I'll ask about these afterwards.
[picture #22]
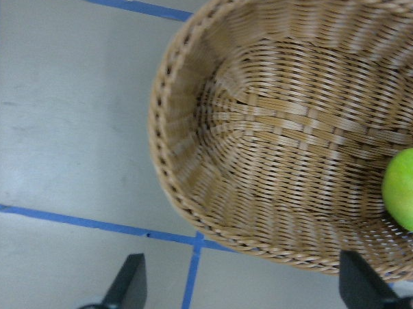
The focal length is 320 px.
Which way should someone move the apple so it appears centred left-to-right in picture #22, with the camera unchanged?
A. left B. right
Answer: A
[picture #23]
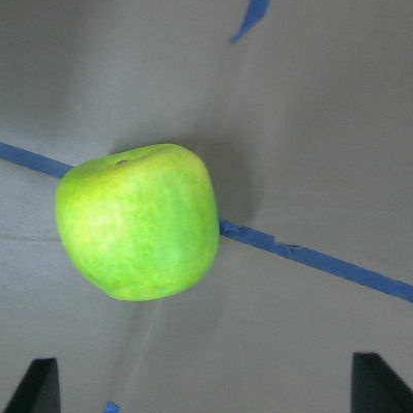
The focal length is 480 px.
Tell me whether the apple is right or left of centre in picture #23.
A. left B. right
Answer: A
